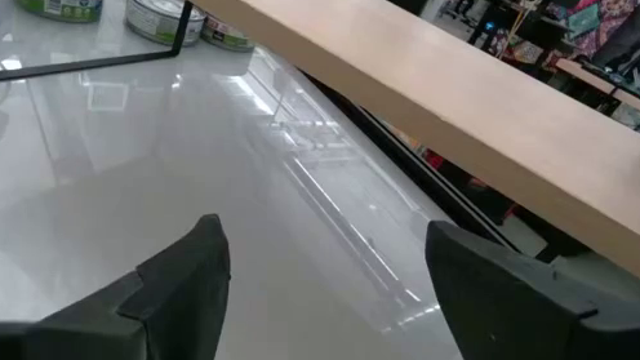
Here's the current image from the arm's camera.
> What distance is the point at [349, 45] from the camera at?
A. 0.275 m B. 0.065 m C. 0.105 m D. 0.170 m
D
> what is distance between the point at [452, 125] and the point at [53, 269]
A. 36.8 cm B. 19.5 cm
B
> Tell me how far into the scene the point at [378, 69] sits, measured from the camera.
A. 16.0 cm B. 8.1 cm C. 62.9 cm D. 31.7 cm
A
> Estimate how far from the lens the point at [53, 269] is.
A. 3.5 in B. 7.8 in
B
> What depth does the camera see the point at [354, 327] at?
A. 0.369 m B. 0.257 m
B
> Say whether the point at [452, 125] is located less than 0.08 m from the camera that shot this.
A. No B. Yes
A
